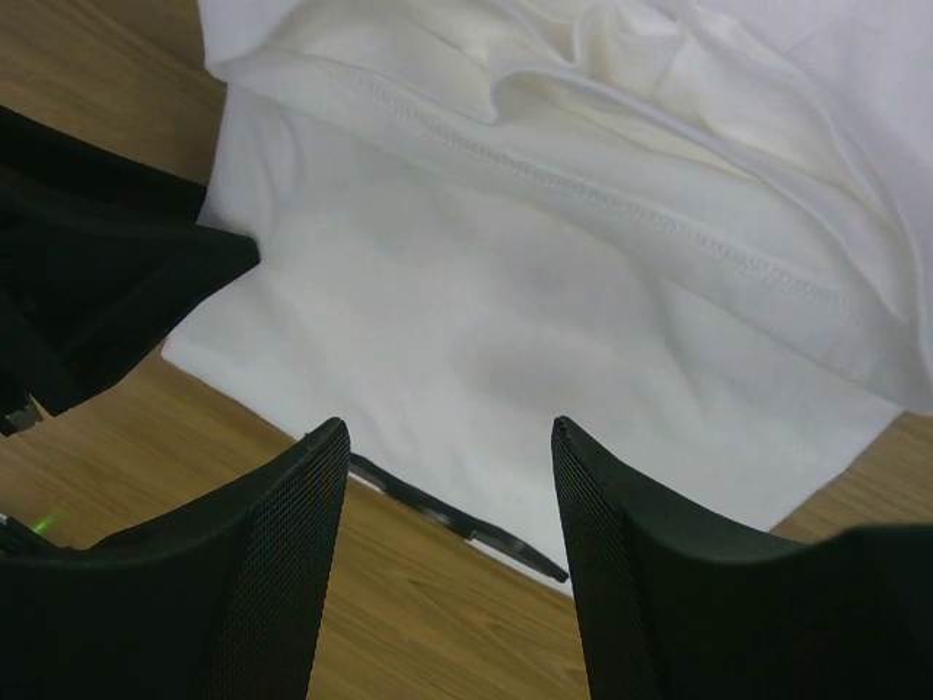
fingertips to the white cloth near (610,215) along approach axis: 0.057 metres
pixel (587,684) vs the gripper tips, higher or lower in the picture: lower
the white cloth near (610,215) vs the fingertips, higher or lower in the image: higher
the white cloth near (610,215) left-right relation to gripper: right
